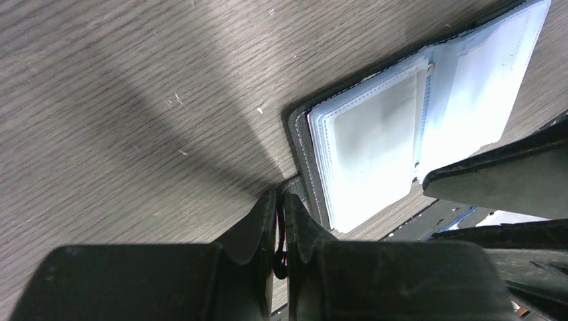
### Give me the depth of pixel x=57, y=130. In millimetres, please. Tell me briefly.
90mm, roughly.

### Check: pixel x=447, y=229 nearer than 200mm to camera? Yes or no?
no

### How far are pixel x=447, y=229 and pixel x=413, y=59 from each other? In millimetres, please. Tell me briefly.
It comes to 225mm.

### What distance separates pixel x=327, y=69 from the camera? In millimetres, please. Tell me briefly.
Roughly 121mm.

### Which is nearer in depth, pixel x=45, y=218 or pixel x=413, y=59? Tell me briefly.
Pixel x=45, y=218, by the look of it.

